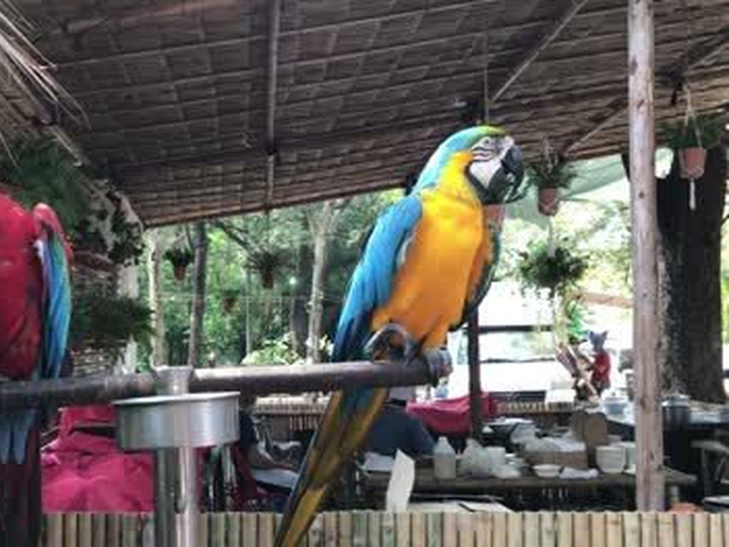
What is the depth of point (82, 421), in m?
4.609
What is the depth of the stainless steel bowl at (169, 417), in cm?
139.5
